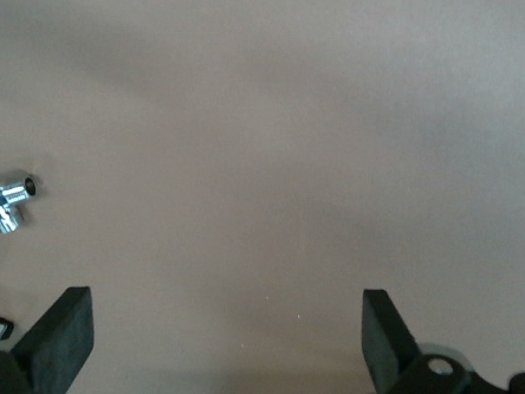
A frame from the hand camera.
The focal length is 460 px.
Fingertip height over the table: 19.4 centimeters
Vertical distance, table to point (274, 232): 0.0 centimeters
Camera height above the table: 32.7 centimeters
